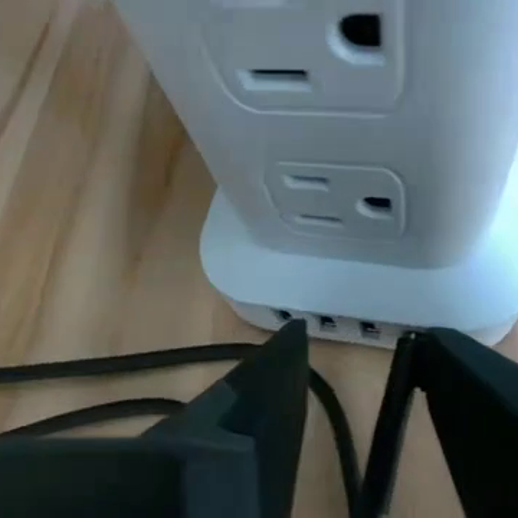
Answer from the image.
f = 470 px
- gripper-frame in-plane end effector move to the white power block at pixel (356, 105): left by 6 mm, up by 53 mm
